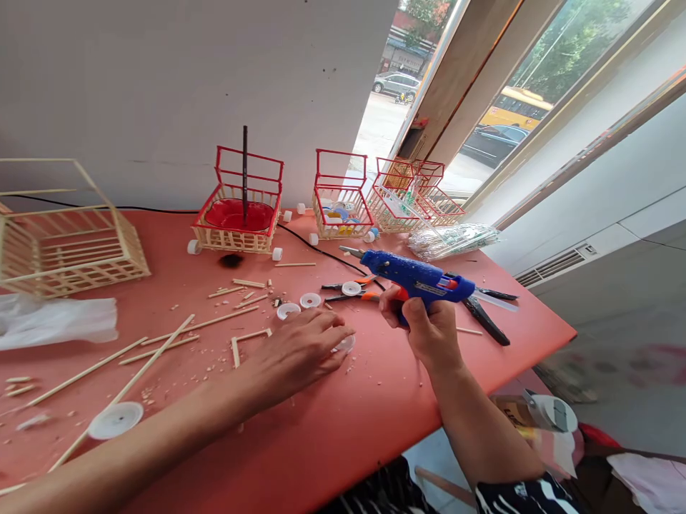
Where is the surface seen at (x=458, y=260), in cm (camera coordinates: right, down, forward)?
(28.3, 1.2, 52.7)

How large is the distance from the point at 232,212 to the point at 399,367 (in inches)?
16.37

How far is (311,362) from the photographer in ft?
0.746

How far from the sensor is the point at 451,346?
0.217 meters

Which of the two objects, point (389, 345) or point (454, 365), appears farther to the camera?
point (389, 345)

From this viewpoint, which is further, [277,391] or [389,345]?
[389,345]

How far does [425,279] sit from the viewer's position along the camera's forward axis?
0.602 ft

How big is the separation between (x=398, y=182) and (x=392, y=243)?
0.288 m

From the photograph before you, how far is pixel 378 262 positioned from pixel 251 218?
30.4 cm

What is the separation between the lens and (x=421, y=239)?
18.16 inches

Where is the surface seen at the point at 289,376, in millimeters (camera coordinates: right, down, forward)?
(-48, 147, 216)

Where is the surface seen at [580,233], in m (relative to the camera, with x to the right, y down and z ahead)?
(0.509, -0.067, 0.437)

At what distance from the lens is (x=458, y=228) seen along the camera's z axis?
0.509 meters

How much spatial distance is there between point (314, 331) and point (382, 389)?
14.8 centimetres

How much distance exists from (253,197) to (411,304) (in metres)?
0.393

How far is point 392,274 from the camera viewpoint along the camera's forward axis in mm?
191

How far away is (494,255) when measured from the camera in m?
0.624

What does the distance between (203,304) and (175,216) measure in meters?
0.228

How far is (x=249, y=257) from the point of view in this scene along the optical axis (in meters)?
0.415

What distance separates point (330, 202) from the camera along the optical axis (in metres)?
0.482
